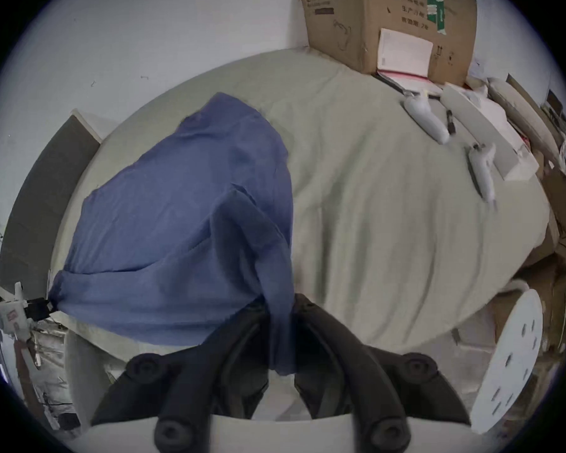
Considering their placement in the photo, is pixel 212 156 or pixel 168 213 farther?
pixel 212 156

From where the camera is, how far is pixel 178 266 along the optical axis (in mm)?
189

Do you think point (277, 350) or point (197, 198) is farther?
point (197, 198)

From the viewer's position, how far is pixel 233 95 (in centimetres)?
38.1

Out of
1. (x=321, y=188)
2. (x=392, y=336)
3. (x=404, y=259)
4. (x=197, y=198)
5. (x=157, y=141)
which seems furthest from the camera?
(x=157, y=141)

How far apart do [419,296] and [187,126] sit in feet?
1.63

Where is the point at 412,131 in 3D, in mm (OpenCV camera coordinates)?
(231, -167, 233)

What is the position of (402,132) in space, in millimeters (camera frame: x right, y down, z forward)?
(206, -160, 234)

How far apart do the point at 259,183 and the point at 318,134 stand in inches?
5.04

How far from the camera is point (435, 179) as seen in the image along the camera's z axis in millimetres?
188

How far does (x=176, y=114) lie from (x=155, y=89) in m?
0.66

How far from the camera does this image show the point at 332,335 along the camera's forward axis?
63mm

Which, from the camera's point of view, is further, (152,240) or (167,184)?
(167,184)

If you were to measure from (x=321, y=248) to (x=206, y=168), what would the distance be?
21.2 cm

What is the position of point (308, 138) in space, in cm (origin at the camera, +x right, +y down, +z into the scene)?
(4.0, -13.6, 25.3)

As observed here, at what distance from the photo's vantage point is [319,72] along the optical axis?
0.38 metres

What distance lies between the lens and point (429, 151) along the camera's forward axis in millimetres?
210

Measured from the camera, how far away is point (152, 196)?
0.25 metres

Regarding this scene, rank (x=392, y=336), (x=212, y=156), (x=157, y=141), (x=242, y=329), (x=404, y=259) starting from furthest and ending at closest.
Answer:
(x=157, y=141)
(x=212, y=156)
(x=404, y=259)
(x=392, y=336)
(x=242, y=329)

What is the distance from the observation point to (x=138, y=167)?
0.961 feet

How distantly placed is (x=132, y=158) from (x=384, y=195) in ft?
1.96

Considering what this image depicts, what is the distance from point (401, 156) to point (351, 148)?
0.255 feet

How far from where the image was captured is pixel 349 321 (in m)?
0.14
